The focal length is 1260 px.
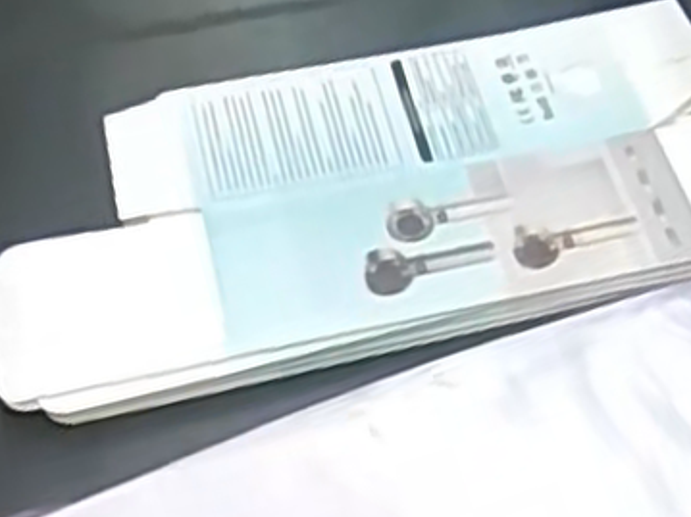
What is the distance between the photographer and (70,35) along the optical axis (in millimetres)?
506

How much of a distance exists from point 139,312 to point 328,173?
8.4cm

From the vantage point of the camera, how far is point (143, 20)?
1.660ft

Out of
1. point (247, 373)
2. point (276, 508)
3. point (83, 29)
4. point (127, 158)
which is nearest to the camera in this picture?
point (276, 508)

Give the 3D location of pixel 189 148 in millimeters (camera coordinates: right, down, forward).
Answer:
(-55, -39, 445)

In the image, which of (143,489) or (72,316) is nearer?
(143,489)

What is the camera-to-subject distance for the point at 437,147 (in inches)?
17.51

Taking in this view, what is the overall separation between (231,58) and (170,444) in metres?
0.173

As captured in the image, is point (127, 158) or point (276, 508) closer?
point (276, 508)

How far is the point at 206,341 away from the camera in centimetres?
40.0

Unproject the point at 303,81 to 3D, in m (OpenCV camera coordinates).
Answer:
(-0.016, -0.066, 0.464)

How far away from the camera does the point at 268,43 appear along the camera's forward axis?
498 millimetres

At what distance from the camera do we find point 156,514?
364mm

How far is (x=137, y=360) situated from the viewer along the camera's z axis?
0.396 metres

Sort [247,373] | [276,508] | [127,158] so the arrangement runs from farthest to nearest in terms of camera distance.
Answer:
[127,158]
[247,373]
[276,508]

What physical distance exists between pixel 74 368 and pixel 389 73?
16.1cm

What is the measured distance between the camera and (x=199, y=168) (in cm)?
44.1

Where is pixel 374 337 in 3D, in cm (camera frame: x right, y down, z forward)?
(0.9, 2.5, 40.1)

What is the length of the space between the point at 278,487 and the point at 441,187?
0.127 meters

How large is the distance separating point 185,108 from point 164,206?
0.043 metres

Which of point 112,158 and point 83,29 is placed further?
point 83,29

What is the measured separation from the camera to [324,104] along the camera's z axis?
461 mm

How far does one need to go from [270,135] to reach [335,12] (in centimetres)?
8.7
